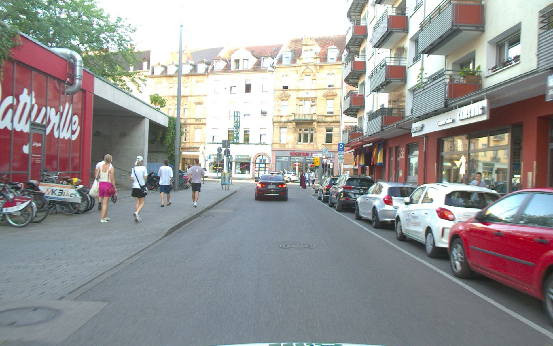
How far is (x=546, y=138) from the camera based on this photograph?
13.9 m

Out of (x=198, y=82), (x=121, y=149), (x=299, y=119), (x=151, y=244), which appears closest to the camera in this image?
(x=151, y=244)

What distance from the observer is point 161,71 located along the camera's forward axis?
7963 centimetres

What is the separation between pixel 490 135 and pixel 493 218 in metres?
11.4

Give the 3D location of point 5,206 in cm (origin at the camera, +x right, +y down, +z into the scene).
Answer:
(-646, 82, 1090)

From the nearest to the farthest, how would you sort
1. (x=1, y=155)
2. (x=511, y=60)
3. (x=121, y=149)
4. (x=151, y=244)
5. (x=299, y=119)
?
1. (x=151, y=244)
2. (x=1, y=155)
3. (x=511, y=60)
4. (x=121, y=149)
5. (x=299, y=119)

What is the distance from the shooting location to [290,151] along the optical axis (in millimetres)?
70142

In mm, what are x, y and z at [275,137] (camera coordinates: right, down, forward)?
(-784, -4769, 71191)

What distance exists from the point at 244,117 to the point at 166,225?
61.4 meters

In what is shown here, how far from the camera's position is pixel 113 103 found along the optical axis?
72.7 feet

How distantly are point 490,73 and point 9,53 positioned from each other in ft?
52.4

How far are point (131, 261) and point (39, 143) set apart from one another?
928cm

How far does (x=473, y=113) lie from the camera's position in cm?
1535

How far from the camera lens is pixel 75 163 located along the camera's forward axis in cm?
1831

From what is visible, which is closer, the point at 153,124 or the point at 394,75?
the point at 394,75

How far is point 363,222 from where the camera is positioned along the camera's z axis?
1634 cm

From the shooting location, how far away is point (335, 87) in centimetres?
6769

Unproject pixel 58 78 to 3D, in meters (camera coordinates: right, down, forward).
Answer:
(-7.84, -3.08, 16.38)

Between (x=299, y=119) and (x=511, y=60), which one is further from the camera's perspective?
(x=299, y=119)

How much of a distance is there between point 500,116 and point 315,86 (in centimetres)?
5393

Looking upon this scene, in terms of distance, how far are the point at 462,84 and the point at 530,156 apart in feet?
14.0

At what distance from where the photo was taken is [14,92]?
13779 millimetres
